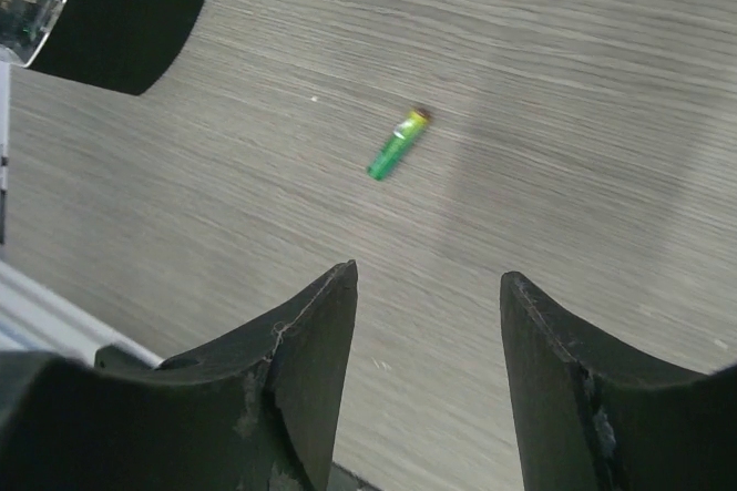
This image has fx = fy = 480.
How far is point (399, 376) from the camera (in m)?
0.279
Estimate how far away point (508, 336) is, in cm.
13.2
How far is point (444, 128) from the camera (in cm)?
24.4
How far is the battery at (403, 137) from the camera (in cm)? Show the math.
Real size: about 4.5 cm
Endpoints: (371, 177), (426, 110)
Apparent size = sqrt((426 - 371)^2 + (177 - 110)^2) = 87 px
Depth = focal length * real size / apparent size = 480 * 4.5 / 87 = 24.8 cm
